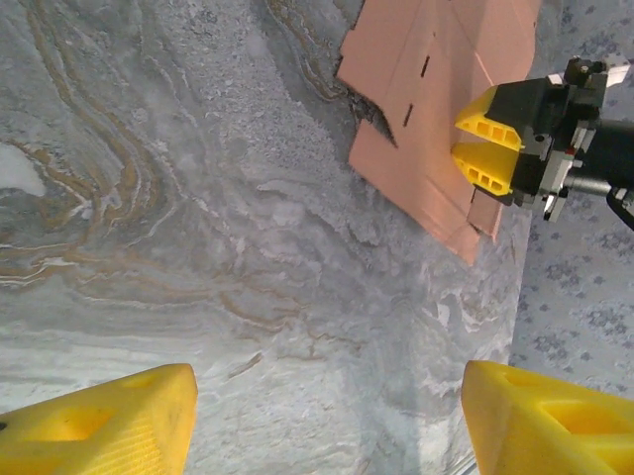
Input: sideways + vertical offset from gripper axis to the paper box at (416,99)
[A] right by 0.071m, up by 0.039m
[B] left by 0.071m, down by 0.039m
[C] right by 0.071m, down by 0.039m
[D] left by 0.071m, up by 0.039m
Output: A
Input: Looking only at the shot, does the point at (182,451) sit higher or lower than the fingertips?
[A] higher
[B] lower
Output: B
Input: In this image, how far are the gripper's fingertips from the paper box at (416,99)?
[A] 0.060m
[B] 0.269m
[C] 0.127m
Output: B
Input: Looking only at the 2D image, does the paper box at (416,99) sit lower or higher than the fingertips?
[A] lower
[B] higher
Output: B
